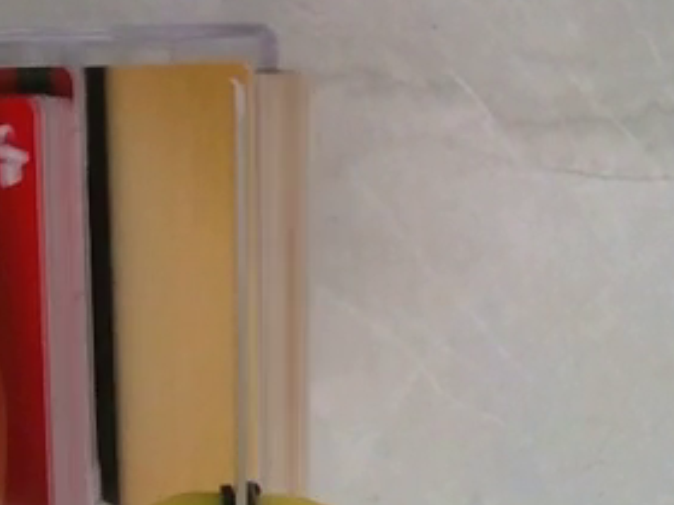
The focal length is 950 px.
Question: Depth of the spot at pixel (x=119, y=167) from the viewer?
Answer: Approx. 0.158 m

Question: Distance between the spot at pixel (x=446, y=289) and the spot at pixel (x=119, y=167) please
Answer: Approx. 0.106 m

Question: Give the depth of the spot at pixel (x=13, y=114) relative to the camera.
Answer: Approx. 0.157 m

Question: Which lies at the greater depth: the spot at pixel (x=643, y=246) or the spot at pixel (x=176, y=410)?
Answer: The spot at pixel (x=643, y=246)

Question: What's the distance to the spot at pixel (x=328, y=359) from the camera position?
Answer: Approx. 0.236 m

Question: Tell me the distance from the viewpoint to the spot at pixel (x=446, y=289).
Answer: Approx. 0.239 m

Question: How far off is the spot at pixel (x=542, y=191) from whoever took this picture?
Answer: Approx. 0.240 m

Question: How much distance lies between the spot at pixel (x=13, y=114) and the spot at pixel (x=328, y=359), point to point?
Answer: Approx. 0.108 m

